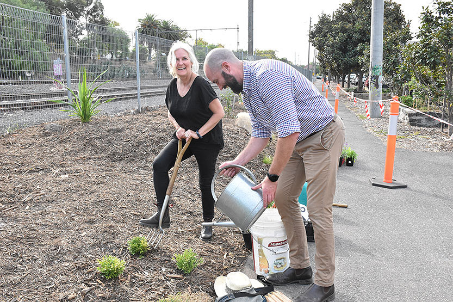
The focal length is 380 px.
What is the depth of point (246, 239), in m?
3.783
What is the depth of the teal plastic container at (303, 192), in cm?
412.9
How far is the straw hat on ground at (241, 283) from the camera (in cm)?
283.0
